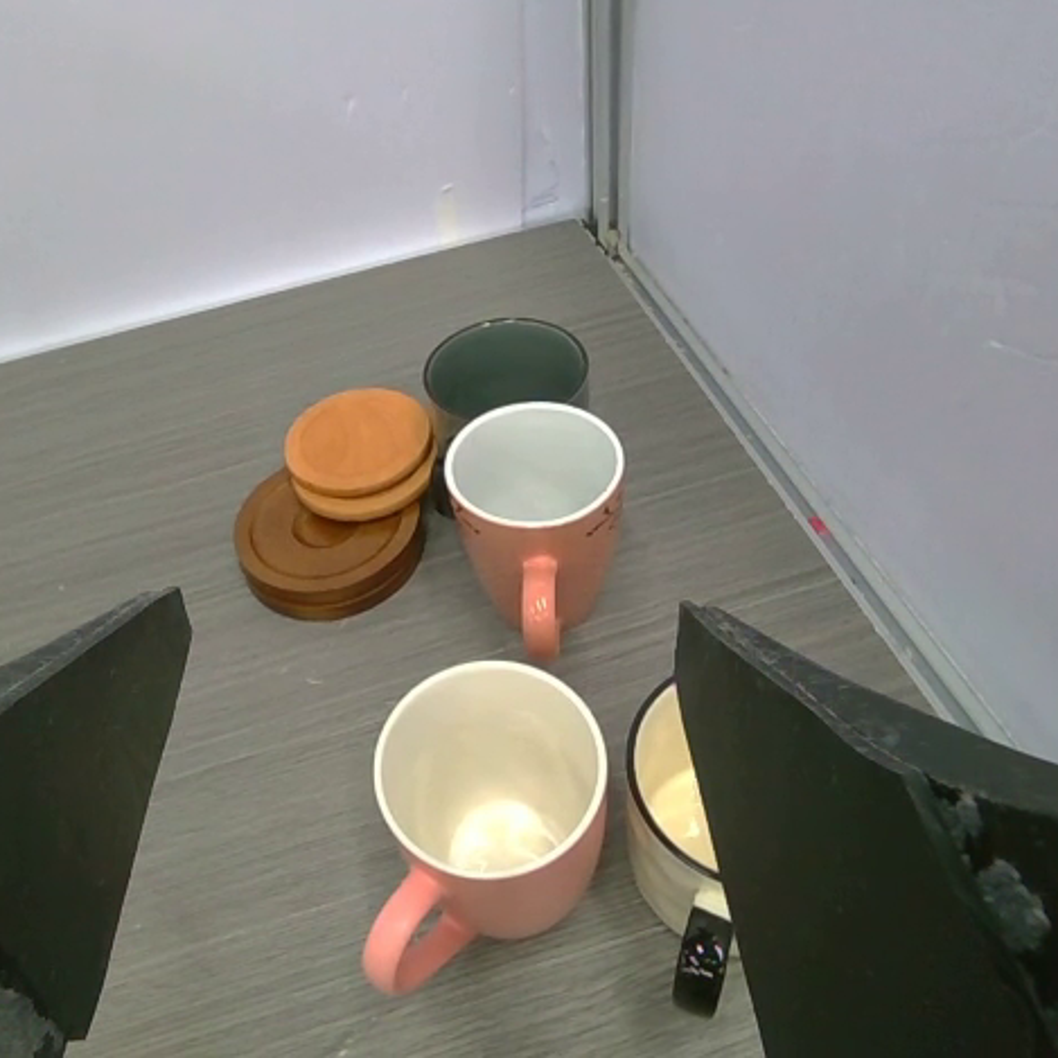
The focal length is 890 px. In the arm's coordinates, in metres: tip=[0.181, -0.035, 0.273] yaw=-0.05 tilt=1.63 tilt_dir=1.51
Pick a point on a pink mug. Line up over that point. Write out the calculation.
Pink mug: at (490, 765)
Where the gripper would land: (542, 1029)
Gap right in the image ≈ -0.011 m
Gap up in the image ≈ 0.085 m
Image right, in the arm's axes = (cos(yaw), sin(yaw)) = (cos(-0.05), sin(-0.05)) = (0.999, -0.050)
Image up, in the arm's axes = (-sin(yaw), cos(yaw)) = (0.050, 0.999)
Move = gap right · image right + gap up · image up = -0.011 · (0.999, -0.050) + 0.085 · (0.050, 0.999) = (-0.007, 0.085) m
New position = tip + move = (0.181, -0.035) + (-0.007, 0.085) = (0.174, 0.050) m
Length of the move = √((-0.007)² + 0.085²) = 0.085 m
Lined up to begin with (within 0.02 m)? 0.085 ≥ 0.02, so no
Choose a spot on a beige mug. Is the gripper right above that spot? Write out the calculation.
Beige mug: at (671, 844)
Where the gripper would land: (542, 1029)
Gap right in the image ≈ 0.053 m
Gap up in the image ≈ 0.039 m
Image right, in the arm's axes = (cos(yaw), sin(yaw)) = (cos(-0.05), sin(-0.05)) = (0.999, -0.050)
Image up, in the arm's axes = (-sin(yaw), cos(yaw)) = (0.050, 0.999)
Move = gap right · image right + gap up · image up = 0.053 · (0.999, -0.050) + 0.039 · (0.050, 0.999) = (0.055, 0.036) m
New position = tip + move = (0.181, -0.035) + (0.055, 0.036) = (0.236, 0.001) m
Length of the move = √(0.055² + 0.036²) = 0.066 m
Lined up (within 0.02 m)? 0.066 ≥ 0.02, so no
